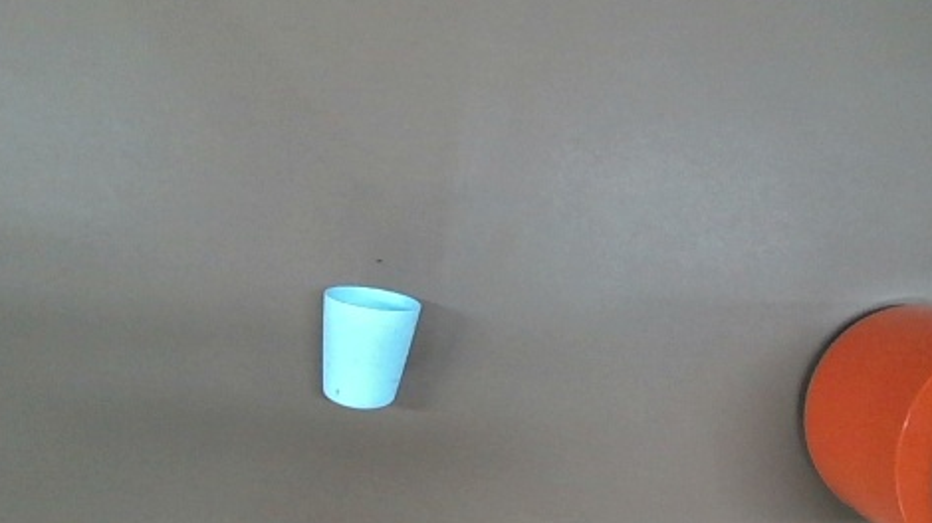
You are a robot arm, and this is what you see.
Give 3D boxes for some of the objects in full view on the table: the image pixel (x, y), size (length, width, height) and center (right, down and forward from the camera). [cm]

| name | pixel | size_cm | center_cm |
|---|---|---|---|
| light blue cup | [367, 331] | [9.0, 7.0, 6.8] | [-7.7, 6.7, 61.4] |

